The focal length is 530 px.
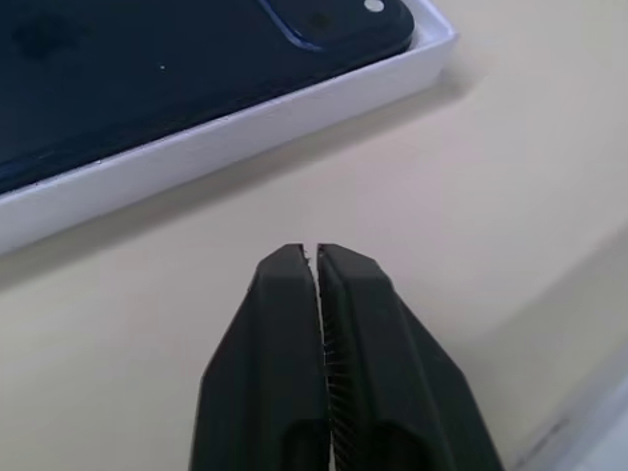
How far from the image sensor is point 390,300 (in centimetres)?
7.5

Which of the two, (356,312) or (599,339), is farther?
(599,339)

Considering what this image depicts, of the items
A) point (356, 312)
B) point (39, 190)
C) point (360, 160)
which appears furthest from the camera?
point (360, 160)

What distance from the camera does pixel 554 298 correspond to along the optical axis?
0.442ft

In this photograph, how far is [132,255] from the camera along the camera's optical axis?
0.120 meters

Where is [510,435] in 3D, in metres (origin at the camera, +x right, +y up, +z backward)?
(0.041, -0.042, -0.114)

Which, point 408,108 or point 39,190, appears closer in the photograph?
point 39,190

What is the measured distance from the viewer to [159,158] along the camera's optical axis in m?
0.119

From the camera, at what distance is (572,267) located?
141mm

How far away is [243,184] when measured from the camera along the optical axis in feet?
0.442

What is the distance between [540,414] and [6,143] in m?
0.132

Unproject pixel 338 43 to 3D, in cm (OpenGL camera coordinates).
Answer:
(0.7, 5.4, -14.8)

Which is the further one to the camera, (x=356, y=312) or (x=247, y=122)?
(x=247, y=122)

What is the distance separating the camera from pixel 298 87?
140mm

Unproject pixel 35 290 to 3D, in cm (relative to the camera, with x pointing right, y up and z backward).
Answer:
(-6.2, -1.2, -11.2)

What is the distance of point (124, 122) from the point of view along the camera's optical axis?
12.1cm

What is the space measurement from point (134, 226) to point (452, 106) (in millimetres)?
100

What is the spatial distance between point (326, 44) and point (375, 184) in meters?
0.042

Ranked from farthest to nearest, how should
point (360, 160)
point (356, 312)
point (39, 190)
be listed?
point (360, 160)
point (39, 190)
point (356, 312)

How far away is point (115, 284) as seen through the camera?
116 millimetres

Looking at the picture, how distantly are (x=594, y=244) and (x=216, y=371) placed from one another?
11.7cm

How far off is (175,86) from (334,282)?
0.078 meters
